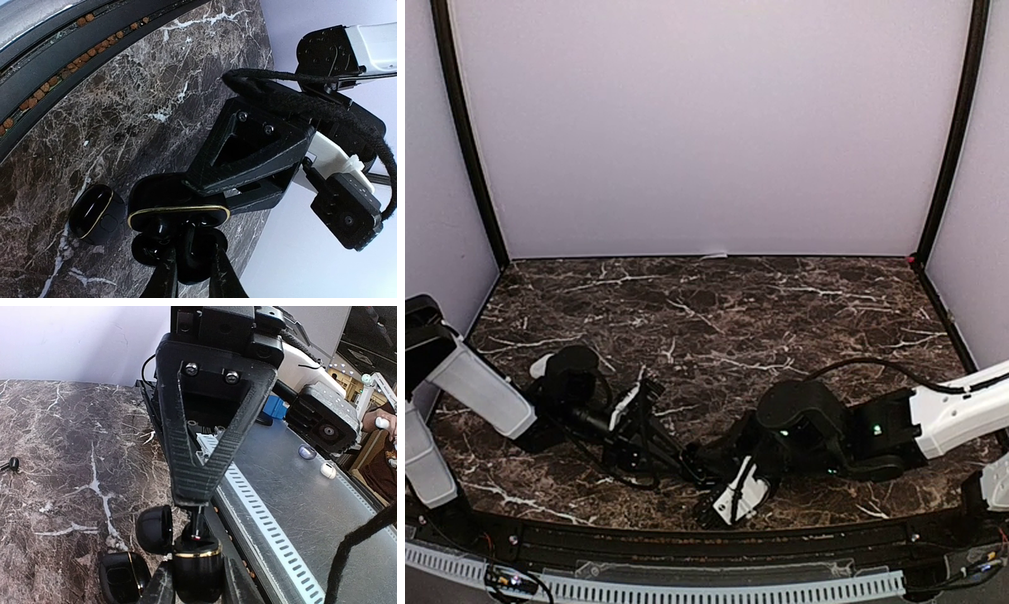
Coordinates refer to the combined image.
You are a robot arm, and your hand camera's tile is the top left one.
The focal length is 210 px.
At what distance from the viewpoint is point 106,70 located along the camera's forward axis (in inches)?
6.57

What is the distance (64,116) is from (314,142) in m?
0.195

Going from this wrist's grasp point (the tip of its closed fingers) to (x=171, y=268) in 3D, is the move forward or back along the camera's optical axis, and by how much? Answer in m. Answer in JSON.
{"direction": "back", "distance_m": 0.021}

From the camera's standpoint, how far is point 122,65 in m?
0.179

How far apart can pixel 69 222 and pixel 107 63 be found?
0.139 m

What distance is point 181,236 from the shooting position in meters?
0.099

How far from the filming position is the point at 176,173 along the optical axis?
0.387 ft

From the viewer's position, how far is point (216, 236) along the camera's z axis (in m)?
0.102

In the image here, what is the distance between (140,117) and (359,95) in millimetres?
638

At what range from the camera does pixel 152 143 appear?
0.225 meters

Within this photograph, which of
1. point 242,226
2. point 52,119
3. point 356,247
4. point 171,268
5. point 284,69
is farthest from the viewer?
point 284,69

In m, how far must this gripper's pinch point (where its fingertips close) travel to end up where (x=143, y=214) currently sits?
0.032

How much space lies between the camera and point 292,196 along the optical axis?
2.532 feet

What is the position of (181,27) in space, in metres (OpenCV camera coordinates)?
(-0.013, -0.148, 0.230)

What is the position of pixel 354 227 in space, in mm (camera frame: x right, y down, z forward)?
(106, 51, 105)

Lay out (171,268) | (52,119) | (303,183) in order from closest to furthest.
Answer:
(171,268)
(52,119)
(303,183)

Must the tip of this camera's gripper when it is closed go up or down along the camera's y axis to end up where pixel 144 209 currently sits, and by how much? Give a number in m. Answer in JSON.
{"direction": "up", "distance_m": 0.022}

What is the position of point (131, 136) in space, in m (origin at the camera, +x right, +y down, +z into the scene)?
(-0.059, -0.013, 0.202)

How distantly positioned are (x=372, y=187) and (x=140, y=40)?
0.777ft

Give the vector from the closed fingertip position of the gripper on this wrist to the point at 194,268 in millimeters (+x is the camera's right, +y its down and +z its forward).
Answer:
(1, -4, -16)

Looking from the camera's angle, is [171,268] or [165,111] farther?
[165,111]

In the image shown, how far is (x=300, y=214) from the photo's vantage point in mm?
705

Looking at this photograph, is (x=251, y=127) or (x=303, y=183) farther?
(x=303, y=183)

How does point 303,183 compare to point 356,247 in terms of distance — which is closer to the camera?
point 356,247

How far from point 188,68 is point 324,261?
722mm

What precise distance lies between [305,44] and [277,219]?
2.282 ft

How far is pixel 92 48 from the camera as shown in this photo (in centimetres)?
15.4
